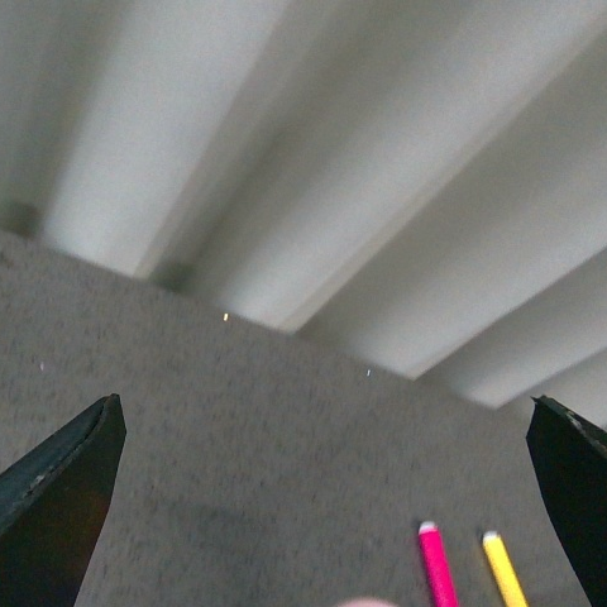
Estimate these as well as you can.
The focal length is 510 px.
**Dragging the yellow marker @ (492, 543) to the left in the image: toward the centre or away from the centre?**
toward the centre

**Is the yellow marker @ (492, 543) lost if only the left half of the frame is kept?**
yes

